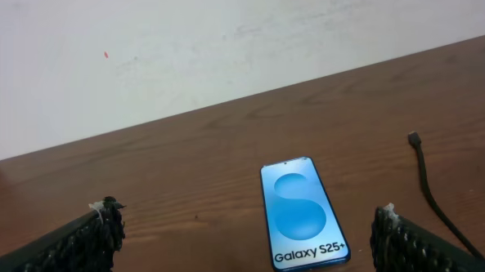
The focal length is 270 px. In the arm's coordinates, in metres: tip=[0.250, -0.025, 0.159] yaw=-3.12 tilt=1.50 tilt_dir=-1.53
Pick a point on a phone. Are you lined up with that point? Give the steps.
Phone: pixel (307, 243)
Going straight down, the gripper lands: below the image
Error right in the image ≈ 0.024 m
Error up in the image ≈ 0.105 m
Image right, in the arm's axes = (cos(yaw), sin(yaw)) = (cos(-3.12), sin(-3.12)) = (-1.000, -0.022)
Image up, in the arm's axes = (-sin(yaw), cos(yaw)) = (0.022, -1.000)
Move = error right × image right + error up × image up = 0.024 × (-1.000, -0.022) + 0.105 × (0.022, -1.000) = (-0.022, -0.106) m
Goal = tip + move = (0.250, -0.025) + (-0.022, -0.106) = (0.228, -0.131) m
Distance to move = √((-0.022)² + (-0.106)²) = 0.108 m
Lined up (within 0.02 m)? 0.108 ≥ 0.02, so no
